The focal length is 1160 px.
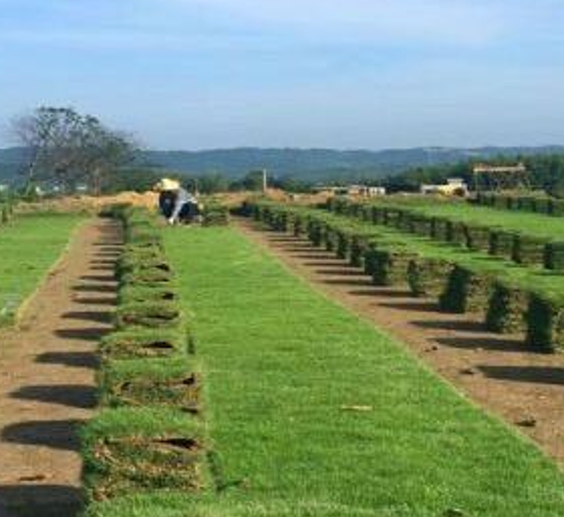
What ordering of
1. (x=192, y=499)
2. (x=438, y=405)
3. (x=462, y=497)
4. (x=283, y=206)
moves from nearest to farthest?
(x=192, y=499) < (x=462, y=497) < (x=438, y=405) < (x=283, y=206)

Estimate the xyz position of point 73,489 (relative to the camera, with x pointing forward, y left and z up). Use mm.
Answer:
(12160, 2136, -2388)

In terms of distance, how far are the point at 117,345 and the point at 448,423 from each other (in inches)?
169

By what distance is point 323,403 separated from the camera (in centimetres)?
1544

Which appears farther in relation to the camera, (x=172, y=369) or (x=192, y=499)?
(x=172, y=369)

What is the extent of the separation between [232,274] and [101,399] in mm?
22803

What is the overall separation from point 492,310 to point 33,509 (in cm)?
1408

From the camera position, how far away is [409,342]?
22589 millimetres

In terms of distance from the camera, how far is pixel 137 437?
10367mm

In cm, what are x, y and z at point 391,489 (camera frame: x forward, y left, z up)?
(1124, -107, -226)

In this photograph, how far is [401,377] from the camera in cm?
1770

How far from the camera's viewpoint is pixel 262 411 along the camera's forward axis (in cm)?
1496

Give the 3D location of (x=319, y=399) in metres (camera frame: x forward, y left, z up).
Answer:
(15.71, -0.51, -1.91)

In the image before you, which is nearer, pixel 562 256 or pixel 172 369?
pixel 172 369

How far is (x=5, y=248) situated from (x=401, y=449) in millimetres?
38528

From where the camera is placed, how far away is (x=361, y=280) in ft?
117

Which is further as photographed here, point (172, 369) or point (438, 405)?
point (438, 405)

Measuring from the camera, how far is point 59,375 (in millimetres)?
18857

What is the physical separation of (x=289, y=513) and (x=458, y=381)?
27.6 feet

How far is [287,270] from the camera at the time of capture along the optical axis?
3772 cm

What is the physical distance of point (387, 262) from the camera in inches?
1312

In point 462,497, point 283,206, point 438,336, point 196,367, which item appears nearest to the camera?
point 462,497

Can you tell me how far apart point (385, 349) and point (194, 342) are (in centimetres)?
338
